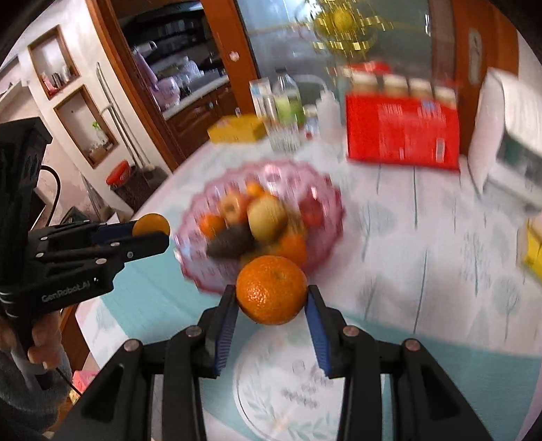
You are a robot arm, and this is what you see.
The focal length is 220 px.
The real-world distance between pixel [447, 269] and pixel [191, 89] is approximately 173.4 cm.
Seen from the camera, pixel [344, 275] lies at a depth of 30.3 cm.
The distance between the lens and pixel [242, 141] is 61.1 cm.
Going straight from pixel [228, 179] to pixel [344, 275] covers 28.1 cm.
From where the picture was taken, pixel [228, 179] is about 41.8 cm away.
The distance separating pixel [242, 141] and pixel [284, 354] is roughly 56.6 cm.
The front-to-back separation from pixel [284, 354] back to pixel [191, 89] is 105.5 cm.
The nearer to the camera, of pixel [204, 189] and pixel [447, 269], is pixel [447, 269].
